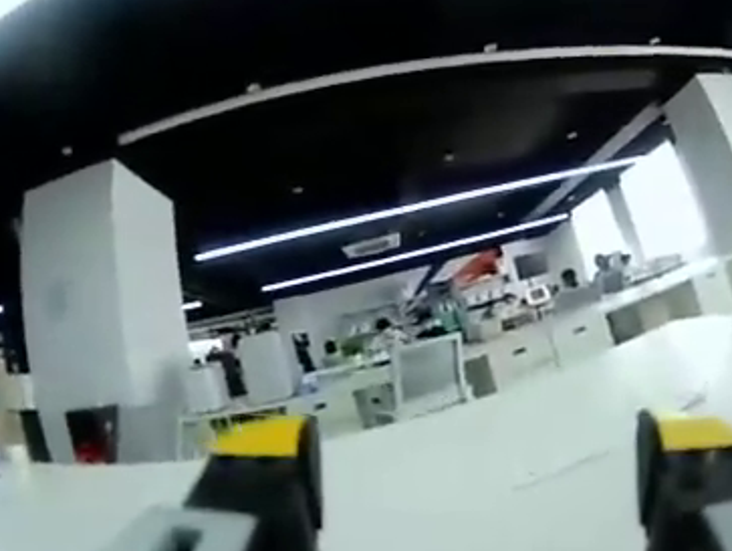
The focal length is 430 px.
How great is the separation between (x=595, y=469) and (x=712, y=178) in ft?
15.670

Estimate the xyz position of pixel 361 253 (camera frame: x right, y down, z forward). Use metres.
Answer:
(-0.052, -0.278, 5.393)

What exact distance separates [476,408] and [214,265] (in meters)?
5.035

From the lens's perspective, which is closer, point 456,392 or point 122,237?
point 456,392

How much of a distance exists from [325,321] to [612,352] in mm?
4660

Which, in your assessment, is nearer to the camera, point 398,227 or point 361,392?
point 361,392

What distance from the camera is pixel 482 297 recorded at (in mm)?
4949

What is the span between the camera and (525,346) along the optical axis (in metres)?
2.450

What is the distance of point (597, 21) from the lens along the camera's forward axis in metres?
2.510

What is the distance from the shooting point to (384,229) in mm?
5283

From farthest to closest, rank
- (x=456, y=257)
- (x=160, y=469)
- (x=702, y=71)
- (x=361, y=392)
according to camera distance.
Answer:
1. (x=456, y=257)
2. (x=702, y=71)
3. (x=361, y=392)
4. (x=160, y=469)

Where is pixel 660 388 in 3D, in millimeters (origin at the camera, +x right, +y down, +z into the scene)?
(455, 201, 547)

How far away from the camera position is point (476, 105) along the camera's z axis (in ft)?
11.449

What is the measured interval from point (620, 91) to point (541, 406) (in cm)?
420.3

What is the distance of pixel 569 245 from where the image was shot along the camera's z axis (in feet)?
16.682

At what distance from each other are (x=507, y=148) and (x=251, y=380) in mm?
3522

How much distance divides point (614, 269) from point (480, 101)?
7.973 ft

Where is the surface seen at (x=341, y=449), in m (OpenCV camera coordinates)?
(-0.069, 0.377, 0.880)

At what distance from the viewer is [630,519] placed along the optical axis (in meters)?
0.263

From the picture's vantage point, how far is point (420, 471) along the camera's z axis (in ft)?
1.991

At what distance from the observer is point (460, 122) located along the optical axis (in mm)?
3687

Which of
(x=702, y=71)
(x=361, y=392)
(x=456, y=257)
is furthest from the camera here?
(x=456, y=257)

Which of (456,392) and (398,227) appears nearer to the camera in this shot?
(456,392)
